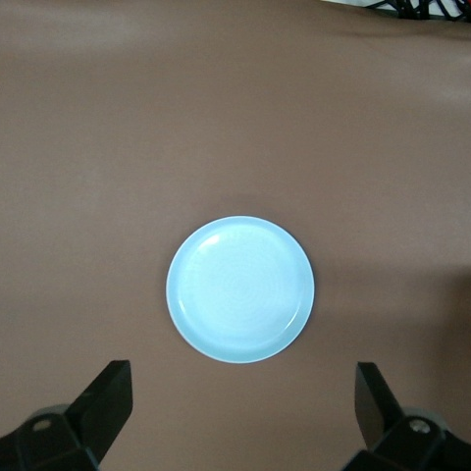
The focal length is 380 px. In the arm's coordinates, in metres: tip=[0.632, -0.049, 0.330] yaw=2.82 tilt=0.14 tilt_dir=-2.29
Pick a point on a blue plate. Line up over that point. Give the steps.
Blue plate: pixel (240, 279)
Going straight down, the gripper lands at: (246, 297)
Error right in the picture ≈ -0.008 m
Error up in the picture ≈ 0.024 m
Picture right, in the arm's axes = (cos(yaw), sin(yaw)) = (cos(2.82), sin(2.82)) = (-0.949, 0.316)
Picture up, in the arm's axes = (-sin(yaw), cos(yaw)) = (-0.316, -0.949)
Move = error right × picture right + error up × picture up = -0.008 × (-0.949, 0.316) + 0.024 × (-0.316, -0.949) = (0.000, -0.025) m
Goal = tip + move = (0.632, -0.049) + (0.000, -0.025) = (0.632, -0.074) m
Length of the move = √(0.000² + (-0.025)²) = 0.025 m
Lined up before the move (within 0.02 m)? 0.025 ≥ 0.02, so no
